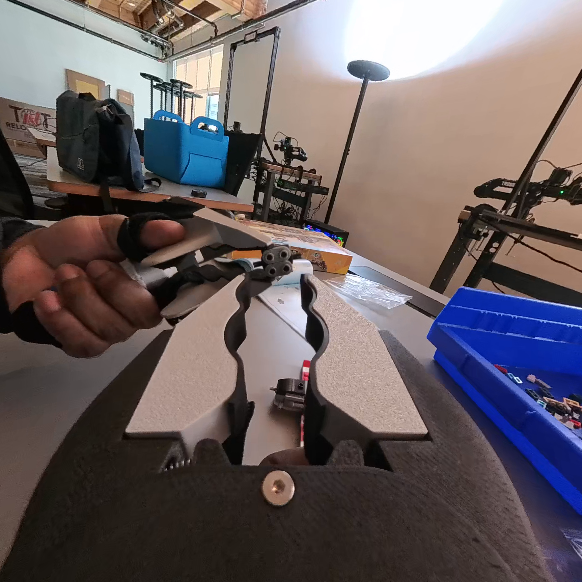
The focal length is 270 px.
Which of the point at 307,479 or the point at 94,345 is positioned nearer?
the point at 307,479

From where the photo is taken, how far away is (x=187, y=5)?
4947 mm

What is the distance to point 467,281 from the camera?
2072 millimetres

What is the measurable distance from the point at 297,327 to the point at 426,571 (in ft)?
1.056

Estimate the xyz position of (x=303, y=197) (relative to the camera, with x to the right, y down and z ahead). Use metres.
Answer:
(0.132, -1.063, 3.173)

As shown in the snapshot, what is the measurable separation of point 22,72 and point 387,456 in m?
7.907

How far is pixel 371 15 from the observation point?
112.46 inches

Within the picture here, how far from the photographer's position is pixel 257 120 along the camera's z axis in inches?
171.89

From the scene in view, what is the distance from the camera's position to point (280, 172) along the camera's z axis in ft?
9.219

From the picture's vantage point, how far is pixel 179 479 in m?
0.049

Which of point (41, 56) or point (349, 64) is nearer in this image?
point (349, 64)

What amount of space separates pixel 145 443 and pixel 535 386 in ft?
1.567

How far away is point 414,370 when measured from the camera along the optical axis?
0.269ft

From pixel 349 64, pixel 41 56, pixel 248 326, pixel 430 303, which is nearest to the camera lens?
pixel 248 326

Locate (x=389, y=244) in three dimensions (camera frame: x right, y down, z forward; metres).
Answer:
(1.031, -0.493, 2.960)

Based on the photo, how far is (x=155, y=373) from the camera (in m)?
0.075

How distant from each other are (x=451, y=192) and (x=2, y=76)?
293.32 inches

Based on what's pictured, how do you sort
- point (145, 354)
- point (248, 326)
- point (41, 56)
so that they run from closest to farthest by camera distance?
point (145, 354)
point (248, 326)
point (41, 56)

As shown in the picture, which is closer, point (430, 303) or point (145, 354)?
point (145, 354)

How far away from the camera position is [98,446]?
0.056 meters

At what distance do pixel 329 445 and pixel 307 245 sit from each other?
1.489 feet

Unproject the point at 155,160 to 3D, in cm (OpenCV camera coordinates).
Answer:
(-73.4, -69.9, 145.8)

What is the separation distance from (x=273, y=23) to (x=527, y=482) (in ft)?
17.713
